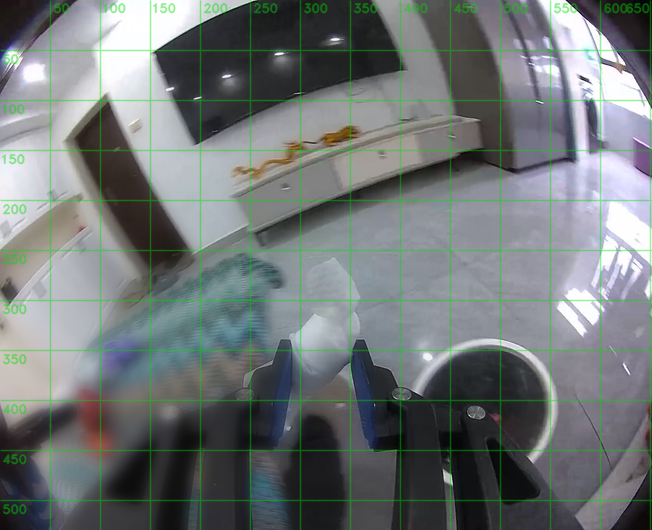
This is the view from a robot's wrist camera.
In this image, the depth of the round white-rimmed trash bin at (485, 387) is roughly 0.39 metres.
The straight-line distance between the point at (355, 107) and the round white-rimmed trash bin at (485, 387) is 1.78 metres.
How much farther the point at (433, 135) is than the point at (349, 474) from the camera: 0.87 metres.
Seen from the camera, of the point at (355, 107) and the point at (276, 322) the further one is the point at (355, 107).
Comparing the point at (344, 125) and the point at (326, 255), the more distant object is the point at (344, 125).
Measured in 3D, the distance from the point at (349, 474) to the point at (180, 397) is 0.48 metres.
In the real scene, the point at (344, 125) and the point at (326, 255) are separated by 0.99 metres, point to point.
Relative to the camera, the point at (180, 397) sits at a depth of 0.23 metres.
